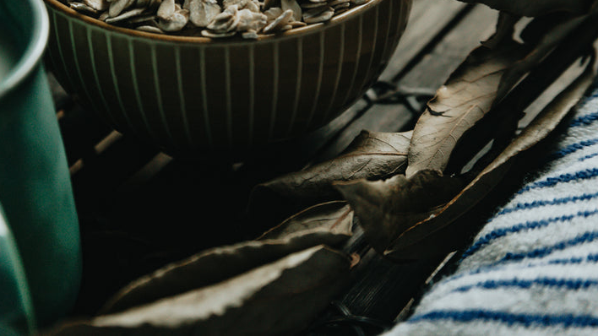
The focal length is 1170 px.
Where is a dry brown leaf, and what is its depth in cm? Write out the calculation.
Position in the image: (237, 257)
Edge pixels: (102, 307), (350, 216)
Apparent size = sqrt((350 - 102)^2 + (307 - 216)^2) = 264 px
Actual size ≈ 6.9 cm
Distance = focal length * actual size / apparent size = 1170 * 6.9 / 264 = 30.6 cm
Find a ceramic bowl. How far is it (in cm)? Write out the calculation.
Position in the image: (226, 69)
Edge pixels: (47, 56), (385, 59)
Apparent size = sqrt((385 - 47)^2 + (59 - 56)^2) = 338 px
Actual size ≈ 10.0 cm
Distance = focal length * actual size / apparent size = 1170 * 10.0 / 338 = 34.6 cm
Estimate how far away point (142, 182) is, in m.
0.379
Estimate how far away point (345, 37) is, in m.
0.344
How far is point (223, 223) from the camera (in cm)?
36.1
